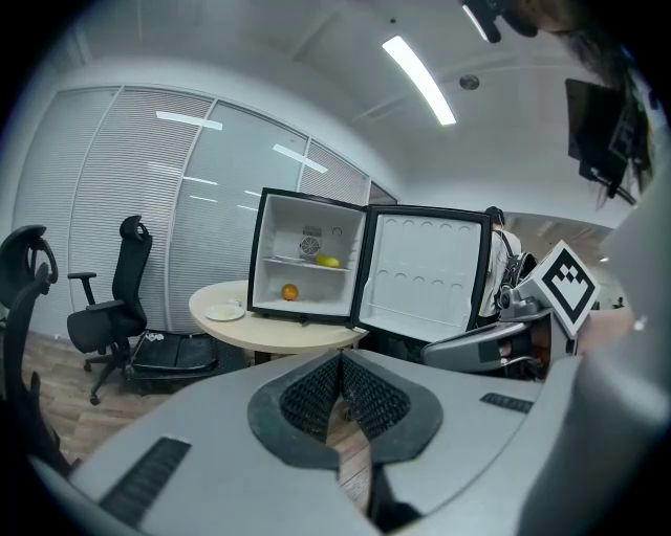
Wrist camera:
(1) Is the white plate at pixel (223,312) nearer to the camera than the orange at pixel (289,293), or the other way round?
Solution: The white plate
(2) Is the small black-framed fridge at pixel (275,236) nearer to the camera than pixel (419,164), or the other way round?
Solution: The small black-framed fridge at pixel (275,236)
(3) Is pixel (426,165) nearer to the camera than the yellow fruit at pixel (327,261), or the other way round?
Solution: The yellow fruit at pixel (327,261)
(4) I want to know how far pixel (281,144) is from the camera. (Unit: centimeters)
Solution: Approx. 136.1 cm
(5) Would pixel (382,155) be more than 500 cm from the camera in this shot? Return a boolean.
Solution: False
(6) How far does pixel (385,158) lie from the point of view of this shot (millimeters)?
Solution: Approx. 2384 mm
